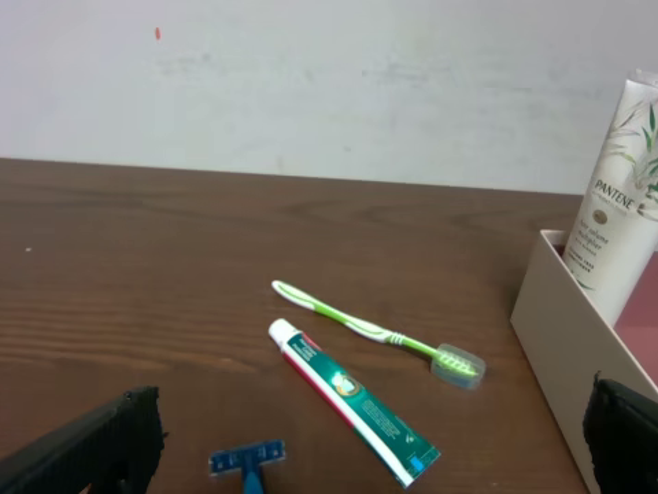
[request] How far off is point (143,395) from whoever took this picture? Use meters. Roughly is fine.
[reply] Approximately 0.09 meters.
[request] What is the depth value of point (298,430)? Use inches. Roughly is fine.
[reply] Somewhere near 11 inches.
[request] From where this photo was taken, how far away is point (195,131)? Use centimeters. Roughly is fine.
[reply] Approximately 59 centimeters.
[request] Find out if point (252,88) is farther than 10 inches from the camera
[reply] Yes.
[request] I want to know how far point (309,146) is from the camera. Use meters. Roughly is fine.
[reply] About 0.59 meters from the camera.
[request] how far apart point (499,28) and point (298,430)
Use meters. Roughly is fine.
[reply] Just about 0.49 meters.
